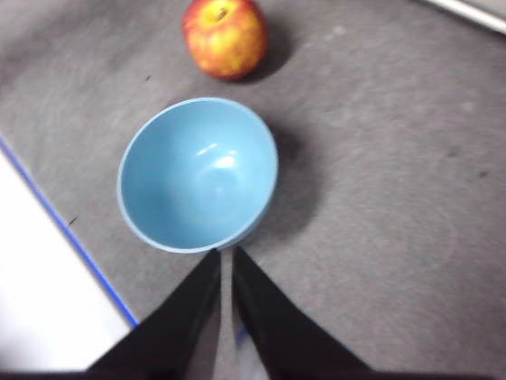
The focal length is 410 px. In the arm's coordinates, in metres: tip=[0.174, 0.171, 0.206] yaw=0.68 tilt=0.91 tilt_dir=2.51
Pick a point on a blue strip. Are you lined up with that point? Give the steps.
Blue strip: pixel (64, 236)
Going straight down, the gripper lands at: (307, 329)
Error right in the picture ~ -0.207 m
Error up in the picture ~ 0.081 m
Picture right, in the arm's axes = (cos(yaw), sin(yaw)) = (cos(0.68), sin(0.68)) = (0.778, 0.629)
Picture up, in the arm's axes = (-sin(yaw), cos(yaw)) = (-0.629, 0.778)
Move = error right * picture right + error up * picture up = -0.207 * (0.778, 0.629) + 0.081 * (-0.629, 0.778) = (-0.212, -0.067) m
Goal = tip + move = (0.174, 0.171) + (-0.212, -0.067) = (-0.038, 0.104) m
Distance to move = sqrt((-0.212)**2 + (-0.067)**2) = 0.222 m
Lined up (within 0.02 m)? 0.222 >= 0.02, so no
